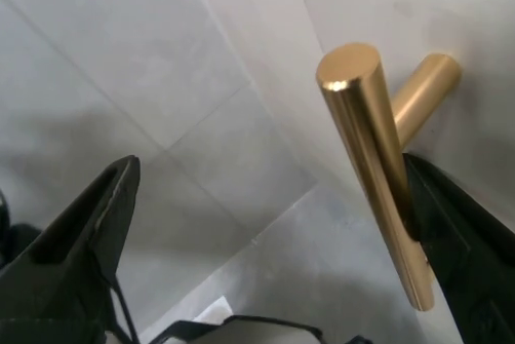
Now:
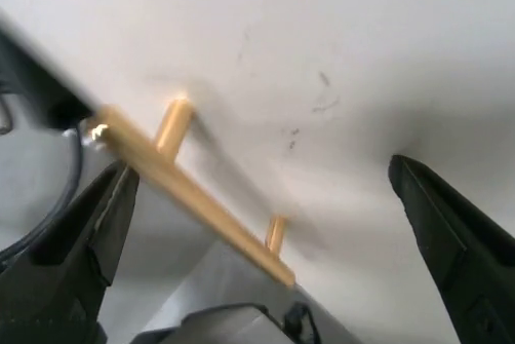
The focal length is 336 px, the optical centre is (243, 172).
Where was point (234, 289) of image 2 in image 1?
[276, 292]
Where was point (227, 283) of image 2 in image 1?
[269, 285]
